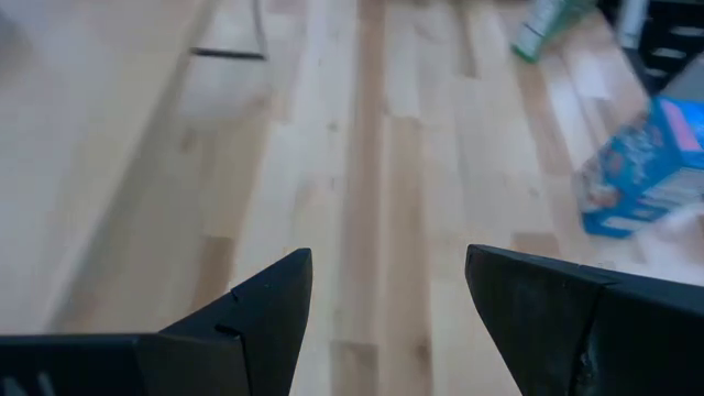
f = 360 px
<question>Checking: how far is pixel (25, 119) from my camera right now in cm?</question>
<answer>20.0 cm</answer>
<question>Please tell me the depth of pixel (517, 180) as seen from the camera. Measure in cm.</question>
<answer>39.5 cm</answer>
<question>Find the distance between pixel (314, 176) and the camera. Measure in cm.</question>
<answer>37.6 cm</answer>
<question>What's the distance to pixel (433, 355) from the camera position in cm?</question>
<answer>29.0 cm</answer>
